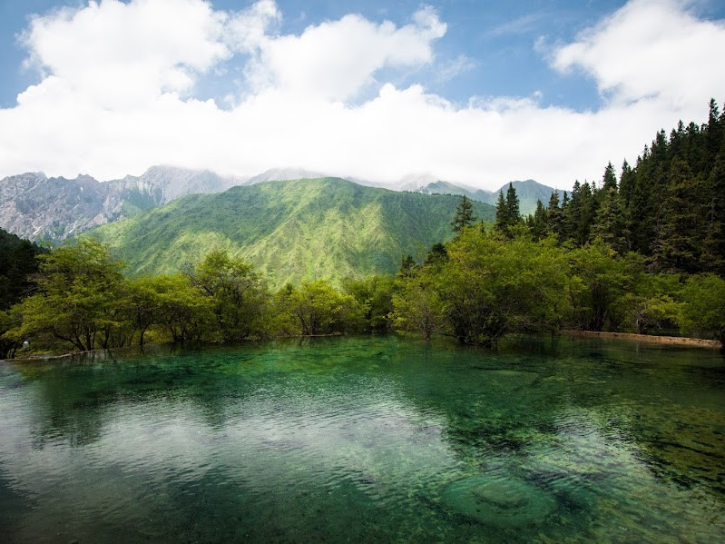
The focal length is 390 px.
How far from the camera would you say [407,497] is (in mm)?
11540

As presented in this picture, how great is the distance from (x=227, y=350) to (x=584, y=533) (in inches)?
1878

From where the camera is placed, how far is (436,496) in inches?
455

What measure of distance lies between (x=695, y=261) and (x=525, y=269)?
4595 cm

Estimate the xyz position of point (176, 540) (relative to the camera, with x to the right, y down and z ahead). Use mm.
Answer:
(-4407, 6371, 9366)

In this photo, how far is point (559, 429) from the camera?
1772 cm

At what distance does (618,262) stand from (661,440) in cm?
5878

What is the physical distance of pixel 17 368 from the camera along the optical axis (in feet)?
118

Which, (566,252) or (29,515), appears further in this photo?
(566,252)

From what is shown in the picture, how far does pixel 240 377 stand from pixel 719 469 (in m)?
28.1

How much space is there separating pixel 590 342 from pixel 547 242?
47.7 feet

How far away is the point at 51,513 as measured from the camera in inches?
421

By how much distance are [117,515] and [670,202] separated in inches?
3743

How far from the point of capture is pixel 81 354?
1795 inches

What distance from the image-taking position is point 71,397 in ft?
79.2

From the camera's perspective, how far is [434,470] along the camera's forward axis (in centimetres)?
1344

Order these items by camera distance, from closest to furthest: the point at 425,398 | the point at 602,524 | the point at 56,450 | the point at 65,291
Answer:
the point at 602,524, the point at 56,450, the point at 425,398, the point at 65,291

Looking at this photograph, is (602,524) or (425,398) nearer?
(602,524)

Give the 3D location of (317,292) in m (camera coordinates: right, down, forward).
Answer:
(-8.44, 3.93, 73.58)

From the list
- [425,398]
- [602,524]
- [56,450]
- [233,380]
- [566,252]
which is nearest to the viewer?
[602,524]

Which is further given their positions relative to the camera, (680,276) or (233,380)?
(680,276)

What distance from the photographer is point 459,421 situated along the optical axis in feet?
62.1

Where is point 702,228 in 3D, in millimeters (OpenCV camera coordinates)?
(58928, -7500, 68234)
